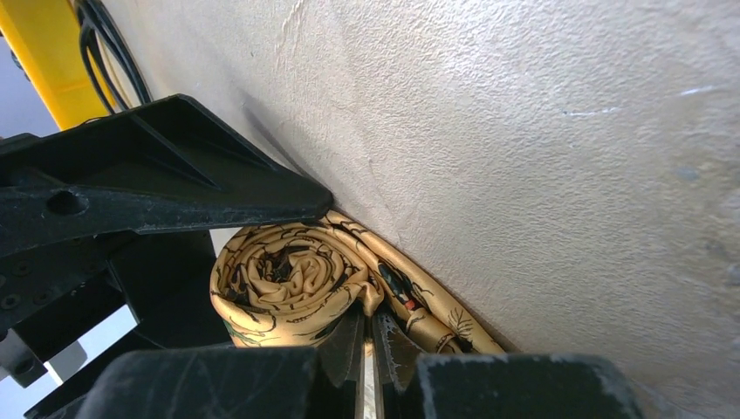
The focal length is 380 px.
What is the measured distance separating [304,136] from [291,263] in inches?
1.85

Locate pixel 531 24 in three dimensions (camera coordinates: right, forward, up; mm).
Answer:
(26, 64, 32)

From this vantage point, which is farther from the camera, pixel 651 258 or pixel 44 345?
pixel 44 345

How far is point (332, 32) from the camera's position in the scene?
0.103 metres

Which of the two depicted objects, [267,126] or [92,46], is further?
[92,46]

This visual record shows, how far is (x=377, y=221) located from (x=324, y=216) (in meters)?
0.025

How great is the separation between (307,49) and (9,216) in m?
0.098

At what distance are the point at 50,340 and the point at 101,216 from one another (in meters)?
0.091

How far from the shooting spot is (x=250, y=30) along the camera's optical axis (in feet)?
0.445

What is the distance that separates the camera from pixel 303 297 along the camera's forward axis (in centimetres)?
12.8

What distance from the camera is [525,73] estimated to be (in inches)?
2.70

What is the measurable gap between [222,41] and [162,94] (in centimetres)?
14.2

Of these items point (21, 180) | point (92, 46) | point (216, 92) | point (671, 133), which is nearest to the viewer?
point (671, 133)

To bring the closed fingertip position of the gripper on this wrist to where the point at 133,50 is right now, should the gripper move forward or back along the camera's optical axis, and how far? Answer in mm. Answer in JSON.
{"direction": "forward", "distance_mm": 127}

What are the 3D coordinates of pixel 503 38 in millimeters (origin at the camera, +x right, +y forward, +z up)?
(23, 69, 32)

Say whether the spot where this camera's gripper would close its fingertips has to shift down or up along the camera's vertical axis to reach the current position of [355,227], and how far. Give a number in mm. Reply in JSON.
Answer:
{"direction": "up", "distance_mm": 31}

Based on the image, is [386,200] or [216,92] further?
[216,92]

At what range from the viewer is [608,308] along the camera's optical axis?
0.077 meters

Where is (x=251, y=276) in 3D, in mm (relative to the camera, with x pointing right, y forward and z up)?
(-45, 135, -22)

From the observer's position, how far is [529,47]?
0.066 meters

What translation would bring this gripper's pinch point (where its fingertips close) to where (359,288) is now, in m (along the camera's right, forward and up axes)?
(-0.004, -0.018, 0.011)

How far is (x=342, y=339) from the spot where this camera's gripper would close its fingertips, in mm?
47

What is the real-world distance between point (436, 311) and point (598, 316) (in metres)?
0.045

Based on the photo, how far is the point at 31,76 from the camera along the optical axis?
384 mm

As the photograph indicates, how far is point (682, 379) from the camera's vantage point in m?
0.072

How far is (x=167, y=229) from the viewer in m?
0.126

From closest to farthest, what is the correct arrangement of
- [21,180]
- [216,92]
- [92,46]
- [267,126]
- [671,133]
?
[671,133] → [21,180] → [267,126] → [216,92] → [92,46]
